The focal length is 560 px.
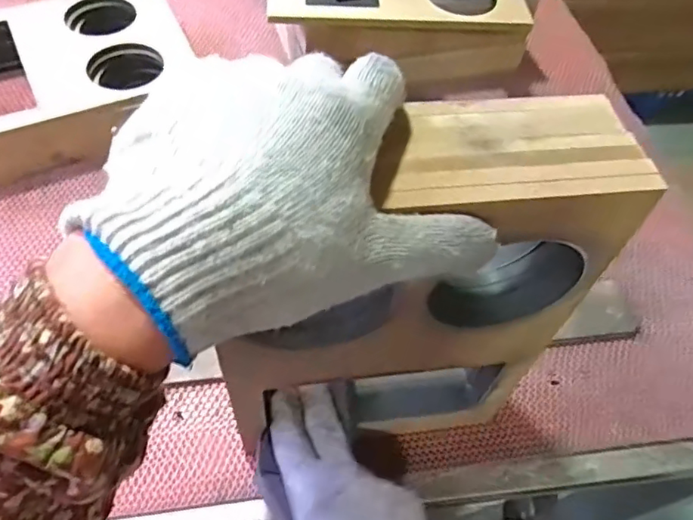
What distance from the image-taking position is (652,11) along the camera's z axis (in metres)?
1.668

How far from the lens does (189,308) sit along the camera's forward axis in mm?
161

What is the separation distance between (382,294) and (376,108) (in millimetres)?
104

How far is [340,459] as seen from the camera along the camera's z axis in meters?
0.371

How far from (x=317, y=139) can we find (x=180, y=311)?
75 millimetres

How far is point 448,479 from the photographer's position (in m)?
0.439

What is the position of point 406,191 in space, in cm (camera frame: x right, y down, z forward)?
(2.4, -2.7, 22.4)

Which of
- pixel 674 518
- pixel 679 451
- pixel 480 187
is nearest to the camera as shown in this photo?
pixel 480 187

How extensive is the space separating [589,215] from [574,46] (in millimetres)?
526

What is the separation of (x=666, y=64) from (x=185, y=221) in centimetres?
183.5

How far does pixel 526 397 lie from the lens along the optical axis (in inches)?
18.80

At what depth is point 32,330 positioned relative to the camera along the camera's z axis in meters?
0.153

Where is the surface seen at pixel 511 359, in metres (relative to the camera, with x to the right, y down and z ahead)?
(0.106, 0.064, 0.363)

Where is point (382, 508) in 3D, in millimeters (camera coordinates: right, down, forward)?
(22, 151, 343)

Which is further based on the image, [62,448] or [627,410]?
[627,410]

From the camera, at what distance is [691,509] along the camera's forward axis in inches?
39.55

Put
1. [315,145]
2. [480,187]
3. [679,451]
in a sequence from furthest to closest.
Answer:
[679,451], [480,187], [315,145]

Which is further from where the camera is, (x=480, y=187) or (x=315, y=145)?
(x=480, y=187)

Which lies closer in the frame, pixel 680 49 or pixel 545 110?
pixel 545 110

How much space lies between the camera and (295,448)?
1.237ft

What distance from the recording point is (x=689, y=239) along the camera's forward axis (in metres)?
1.606

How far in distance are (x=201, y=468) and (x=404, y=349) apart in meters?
0.207

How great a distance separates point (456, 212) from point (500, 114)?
0.061 metres
